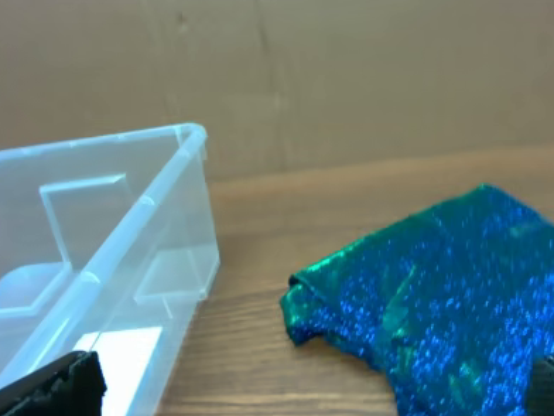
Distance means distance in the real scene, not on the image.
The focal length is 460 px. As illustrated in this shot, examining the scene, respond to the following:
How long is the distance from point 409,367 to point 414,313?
44 mm

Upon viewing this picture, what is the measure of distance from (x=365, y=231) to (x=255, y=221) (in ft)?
0.442

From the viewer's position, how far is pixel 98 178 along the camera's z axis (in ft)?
1.523

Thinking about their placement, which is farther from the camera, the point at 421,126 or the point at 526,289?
the point at 421,126

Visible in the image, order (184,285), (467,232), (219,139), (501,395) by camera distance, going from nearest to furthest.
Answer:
(501,395)
(467,232)
(184,285)
(219,139)

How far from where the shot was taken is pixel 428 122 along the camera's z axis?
59.3 cm

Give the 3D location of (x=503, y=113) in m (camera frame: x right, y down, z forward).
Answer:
(0.295, -0.122, 0.572)

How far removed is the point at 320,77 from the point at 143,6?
236 millimetres

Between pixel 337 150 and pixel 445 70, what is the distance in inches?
6.85

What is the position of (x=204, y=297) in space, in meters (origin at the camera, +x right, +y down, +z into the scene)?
(-0.066, 0.082, 0.427)

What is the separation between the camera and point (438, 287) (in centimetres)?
31.4

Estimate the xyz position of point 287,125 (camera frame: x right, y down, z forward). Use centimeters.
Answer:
(1.6, -11.2, 62.5)

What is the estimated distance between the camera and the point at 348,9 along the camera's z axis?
1.802ft

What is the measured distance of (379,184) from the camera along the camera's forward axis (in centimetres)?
55.7

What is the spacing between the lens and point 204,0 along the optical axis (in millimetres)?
570

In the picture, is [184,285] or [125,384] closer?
[125,384]

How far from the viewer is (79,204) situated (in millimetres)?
477

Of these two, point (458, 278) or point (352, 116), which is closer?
point (458, 278)

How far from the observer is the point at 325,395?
30.6 centimetres

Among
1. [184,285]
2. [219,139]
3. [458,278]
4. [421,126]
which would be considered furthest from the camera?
[219,139]

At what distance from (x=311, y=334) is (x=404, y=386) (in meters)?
0.093

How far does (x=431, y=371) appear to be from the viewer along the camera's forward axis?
258 millimetres

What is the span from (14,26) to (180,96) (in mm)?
227
